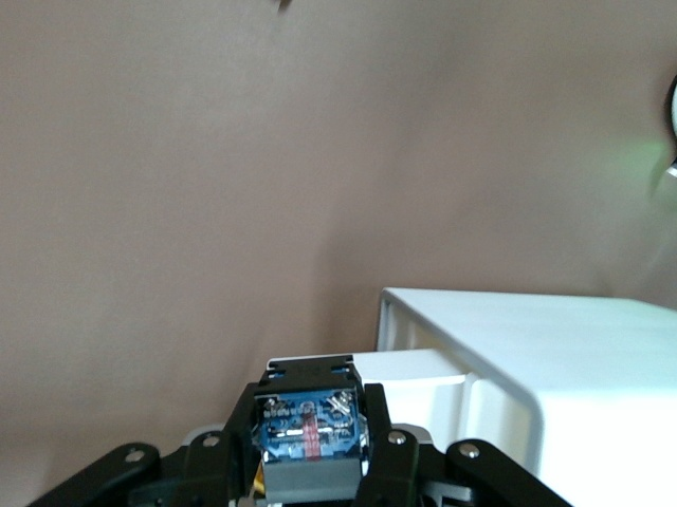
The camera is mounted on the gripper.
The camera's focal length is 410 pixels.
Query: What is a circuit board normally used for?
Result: Connecting electronic components
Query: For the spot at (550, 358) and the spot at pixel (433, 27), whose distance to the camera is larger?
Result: the spot at pixel (433, 27)
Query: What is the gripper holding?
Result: Nothing visible
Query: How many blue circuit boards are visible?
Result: One
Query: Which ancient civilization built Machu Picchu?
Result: Machu Picchu was built by the Inca.
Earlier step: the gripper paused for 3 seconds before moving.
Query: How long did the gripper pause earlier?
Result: The gripper paused for 3 seconds.
